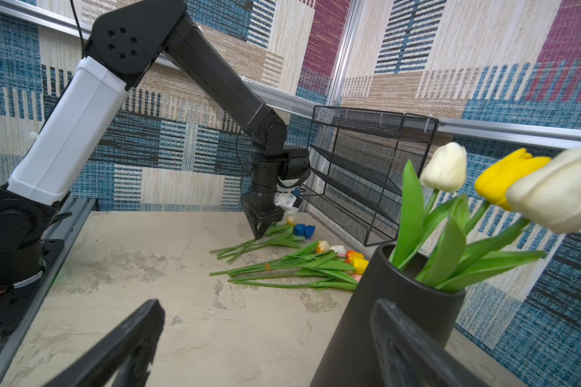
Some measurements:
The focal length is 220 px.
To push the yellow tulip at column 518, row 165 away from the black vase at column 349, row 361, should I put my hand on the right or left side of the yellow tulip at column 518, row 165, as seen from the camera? left
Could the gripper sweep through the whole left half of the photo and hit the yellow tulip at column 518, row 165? no
